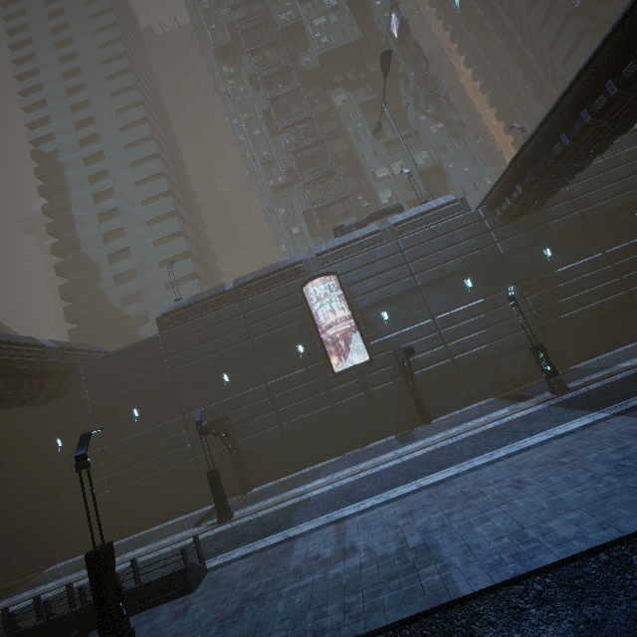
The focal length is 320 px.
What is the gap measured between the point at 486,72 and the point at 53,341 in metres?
68.7

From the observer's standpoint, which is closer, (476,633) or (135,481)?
(476,633)

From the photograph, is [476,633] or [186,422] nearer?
[476,633]

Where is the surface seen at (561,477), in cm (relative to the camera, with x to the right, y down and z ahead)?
(633, 413, 829)

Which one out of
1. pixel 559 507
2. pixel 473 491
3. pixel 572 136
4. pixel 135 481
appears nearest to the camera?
pixel 559 507

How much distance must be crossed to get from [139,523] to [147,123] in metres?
47.1

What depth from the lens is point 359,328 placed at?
21016 millimetres

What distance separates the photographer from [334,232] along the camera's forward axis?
85.8 ft

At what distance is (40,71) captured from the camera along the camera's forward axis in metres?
46.6

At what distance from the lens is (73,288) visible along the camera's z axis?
39656mm

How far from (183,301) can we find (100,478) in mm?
13047

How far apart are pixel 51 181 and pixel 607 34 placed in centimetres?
5660

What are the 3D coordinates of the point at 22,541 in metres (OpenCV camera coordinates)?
(-19.49, 14.71, 20.97)

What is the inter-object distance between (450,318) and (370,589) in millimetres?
17095

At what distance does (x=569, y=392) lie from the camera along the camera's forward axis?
1508 centimetres

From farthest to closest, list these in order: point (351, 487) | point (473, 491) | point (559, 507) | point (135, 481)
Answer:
point (135, 481)
point (351, 487)
point (473, 491)
point (559, 507)

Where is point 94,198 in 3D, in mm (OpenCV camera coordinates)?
(-29663, -15851, 42094)

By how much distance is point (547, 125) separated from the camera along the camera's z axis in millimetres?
15570

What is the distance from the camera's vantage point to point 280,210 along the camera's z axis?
3938cm

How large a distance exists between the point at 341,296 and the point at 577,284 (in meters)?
15.3

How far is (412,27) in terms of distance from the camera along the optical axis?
72312 mm

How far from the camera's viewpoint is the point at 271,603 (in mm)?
7711
